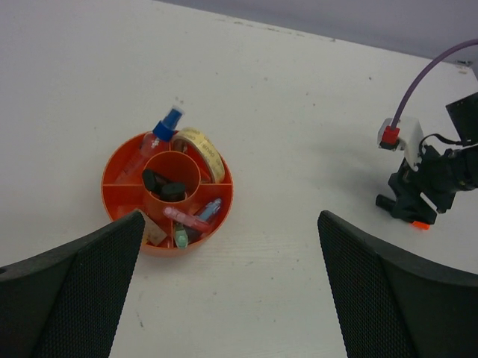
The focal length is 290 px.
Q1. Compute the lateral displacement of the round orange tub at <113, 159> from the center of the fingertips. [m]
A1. left 0.14

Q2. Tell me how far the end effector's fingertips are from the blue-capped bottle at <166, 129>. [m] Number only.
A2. 0.22

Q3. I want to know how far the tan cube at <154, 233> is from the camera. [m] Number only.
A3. 0.36

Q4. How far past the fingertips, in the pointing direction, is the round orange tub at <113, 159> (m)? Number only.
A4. 0.16

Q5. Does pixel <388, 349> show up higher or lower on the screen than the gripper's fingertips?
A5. lower

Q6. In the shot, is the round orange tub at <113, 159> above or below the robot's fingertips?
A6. above

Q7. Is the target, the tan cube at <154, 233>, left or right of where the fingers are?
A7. left

